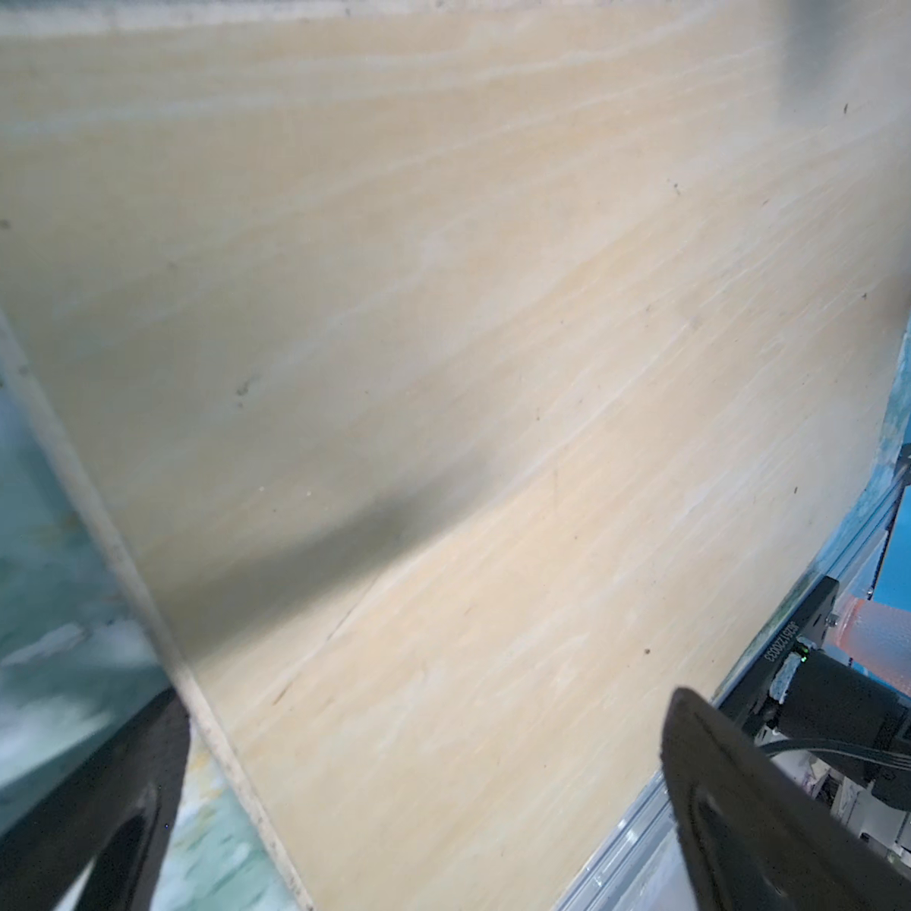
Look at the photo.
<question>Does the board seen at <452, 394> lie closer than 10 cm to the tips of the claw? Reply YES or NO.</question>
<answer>YES.</answer>
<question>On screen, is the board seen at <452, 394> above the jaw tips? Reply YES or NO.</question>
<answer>YES.</answer>
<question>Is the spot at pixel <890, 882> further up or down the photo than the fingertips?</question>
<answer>Down.</answer>
